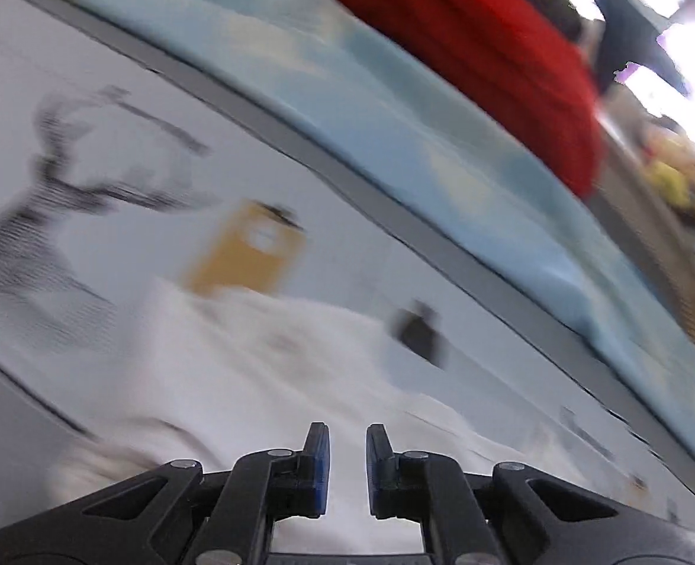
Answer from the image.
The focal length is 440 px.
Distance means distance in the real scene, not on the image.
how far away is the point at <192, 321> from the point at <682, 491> 86.0 cm
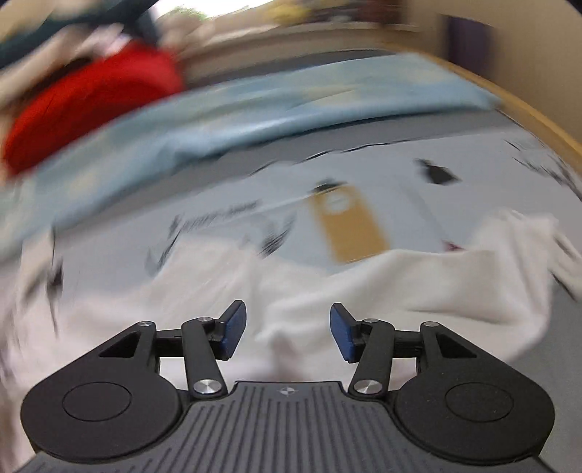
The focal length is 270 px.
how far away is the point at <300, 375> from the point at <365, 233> 15.6 cm
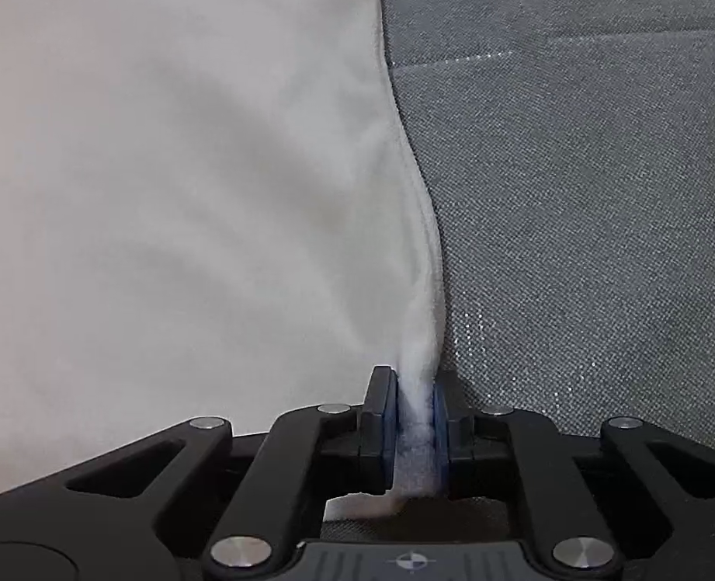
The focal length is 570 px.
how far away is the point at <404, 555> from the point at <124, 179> 20.8 cm
